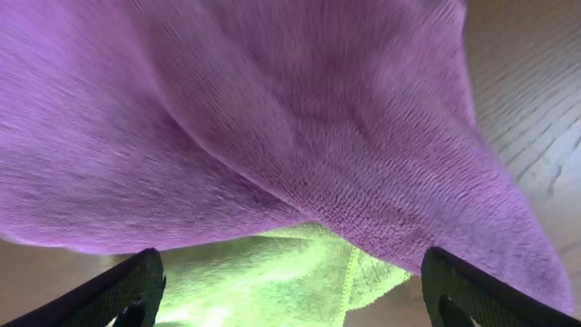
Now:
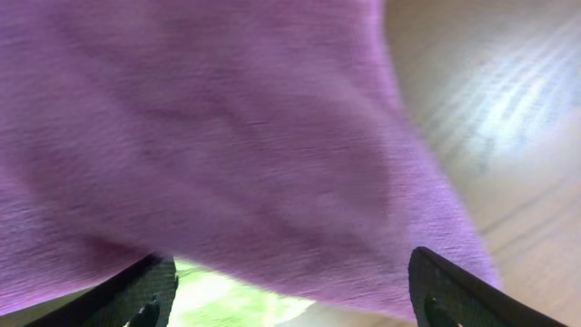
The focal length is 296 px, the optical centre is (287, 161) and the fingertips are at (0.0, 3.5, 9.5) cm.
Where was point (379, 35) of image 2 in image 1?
[465, 69]
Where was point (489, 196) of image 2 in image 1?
[558, 218]
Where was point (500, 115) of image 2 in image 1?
[570, 144]
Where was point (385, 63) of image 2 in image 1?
[467, 90]
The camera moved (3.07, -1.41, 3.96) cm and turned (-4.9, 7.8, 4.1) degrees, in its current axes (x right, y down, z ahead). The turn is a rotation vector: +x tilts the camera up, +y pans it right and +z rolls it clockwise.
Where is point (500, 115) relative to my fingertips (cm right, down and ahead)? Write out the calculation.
In image 1: (570, 144)
Lens distortion: small
Corrected for the turn = (570, 144) rotated by (4.9, -7.8, -4.1) degrees = (501, 105)
Shift in y = 105 - 115 = -10 px
Pixels from centre = 105 - 161 = -56 px
Depth = (focal length · move down - pixels from centre · move ahead) / shift = (296 · (-1.41) - (-56) · 3.96) / (-10) = (-417.36 - (-221.76)) / (-10) = -195.6 / (-10) = 19.6 cm
Right of the camera ≈ 14.3 cm
Down from the camera ≈ -3.1 cm
Offset = (right, down, depth) - fingertips = (14.3, -3.1, 19.6) - (0.0, 3.5, 9.5) = (14.3, -6.6, 10.1) cm
Would closing now pinch that exact spot? no
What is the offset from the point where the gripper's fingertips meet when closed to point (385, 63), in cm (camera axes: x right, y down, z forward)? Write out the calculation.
In image 1: (467, 90)
Lens distortion: small
Corrected for the turn = (467, 90) rotated by (4.9, -7.8, -4.1) degrees = (413, 58)
Shift in x = 413 - 385 = 28 px
Pixels from centre = 413 - 287 = 126 px
Depth = (focal length · move right - pixels from centre · move ahead) / shift = (296 · 3.07 - 126 · 3.96) / 28 = (908.72 - 498.96) / 28 = 409.76 / 28 = 14.6 cm
Right of the camera = (x - centre x) · depth / focal length = (385 - 287) · 14.6 / 296 = 4.8 cm
Down from the camera = (y - centre y) · depth / focal length = (63 - 161) · 14.6 / 296 = -4.8 cm
Offset = (right, down, depth) - fingertips = (4.8, -4.8, 14.6) - (0.0, 3.5, 9.5) = (4.8, -8.3, 5.1) cm
Would closing now pinch that exact spot? no
